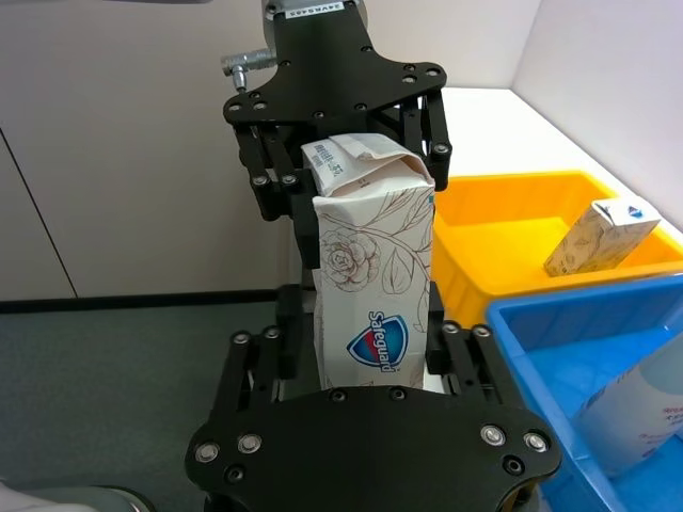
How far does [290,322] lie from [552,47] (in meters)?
0.864

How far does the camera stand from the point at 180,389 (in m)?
1.011

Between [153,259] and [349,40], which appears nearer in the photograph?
[349,40]

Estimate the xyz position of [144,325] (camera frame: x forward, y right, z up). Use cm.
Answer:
(115.1, -54.9, -20.1)

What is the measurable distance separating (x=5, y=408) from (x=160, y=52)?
888mm

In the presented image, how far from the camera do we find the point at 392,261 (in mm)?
135

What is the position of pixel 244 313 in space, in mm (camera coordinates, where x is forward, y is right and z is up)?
(1197, -281, -171)

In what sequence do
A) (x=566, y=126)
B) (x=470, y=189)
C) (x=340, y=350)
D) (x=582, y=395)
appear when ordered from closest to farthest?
1. (x=340, y=350)
2. (x=582, y=395)
3. (x=470, y=189)
4. (x=566, y=126)

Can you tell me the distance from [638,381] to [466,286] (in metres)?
0.156

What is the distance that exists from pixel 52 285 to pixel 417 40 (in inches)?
43.40

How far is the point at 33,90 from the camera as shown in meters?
0.789

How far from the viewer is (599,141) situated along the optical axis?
686 millimetres

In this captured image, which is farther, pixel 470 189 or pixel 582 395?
pixel 470 189

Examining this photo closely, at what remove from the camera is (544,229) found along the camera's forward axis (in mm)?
542

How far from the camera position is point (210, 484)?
10.9 centimetres

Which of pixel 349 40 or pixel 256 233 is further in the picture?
pixel 256 233

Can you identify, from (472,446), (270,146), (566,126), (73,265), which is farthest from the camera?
(73,265)

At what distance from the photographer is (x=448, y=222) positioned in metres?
0.537

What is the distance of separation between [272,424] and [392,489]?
3.8cm

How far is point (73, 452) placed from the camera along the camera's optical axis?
2.939 ft

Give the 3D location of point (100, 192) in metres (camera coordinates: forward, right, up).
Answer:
(0.949, -0.553, 0.138)

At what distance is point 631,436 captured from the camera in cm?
26.9

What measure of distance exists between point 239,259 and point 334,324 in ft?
3.392
